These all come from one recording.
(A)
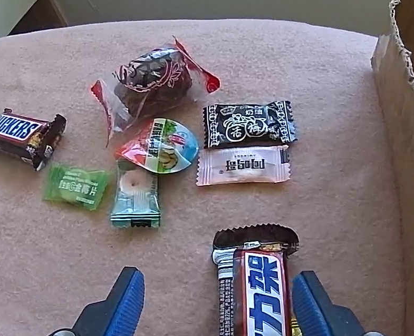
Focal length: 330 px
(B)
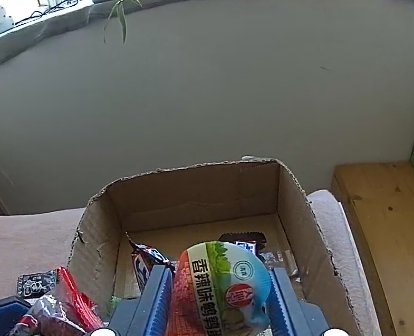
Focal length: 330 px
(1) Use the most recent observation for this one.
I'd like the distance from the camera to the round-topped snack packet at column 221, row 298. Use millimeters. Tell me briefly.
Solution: 100 mm from the camera.
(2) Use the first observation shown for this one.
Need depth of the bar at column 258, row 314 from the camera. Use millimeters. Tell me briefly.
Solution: Around 117 mm.
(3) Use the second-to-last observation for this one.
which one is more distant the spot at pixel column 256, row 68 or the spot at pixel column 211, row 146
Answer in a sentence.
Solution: The spot at pixel column 256, row 68 is farther.
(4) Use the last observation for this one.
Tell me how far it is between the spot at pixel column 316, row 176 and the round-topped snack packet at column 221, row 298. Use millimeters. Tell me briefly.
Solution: 740 mm
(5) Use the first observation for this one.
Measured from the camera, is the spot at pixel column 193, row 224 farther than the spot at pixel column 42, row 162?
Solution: No
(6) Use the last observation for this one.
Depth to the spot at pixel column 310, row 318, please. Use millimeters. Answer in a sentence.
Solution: I'd estimate 84 mm.
